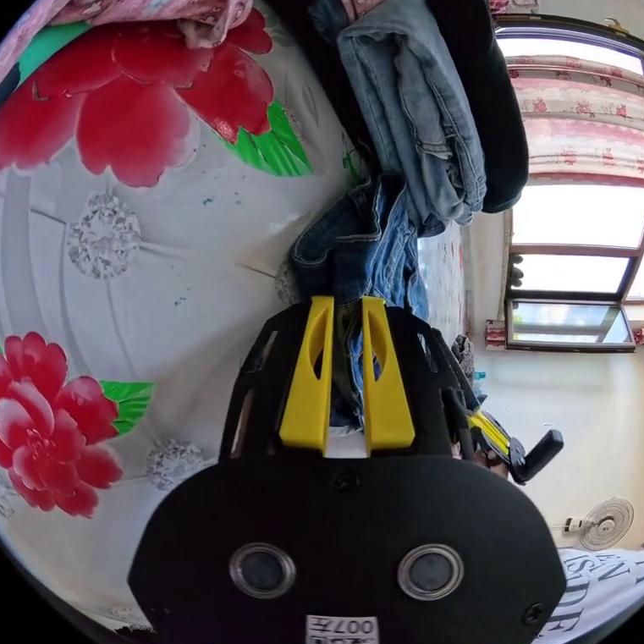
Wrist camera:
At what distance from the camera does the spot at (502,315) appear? The camera is 206.6 centimetres from the spot at (502,315).
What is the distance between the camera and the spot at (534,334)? Looks like 185.2 centimetres.
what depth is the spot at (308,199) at 17.5 centimetres from the camera.
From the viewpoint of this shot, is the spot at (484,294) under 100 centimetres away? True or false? false
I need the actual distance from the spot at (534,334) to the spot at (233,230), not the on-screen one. roughly 284.2 centimetres
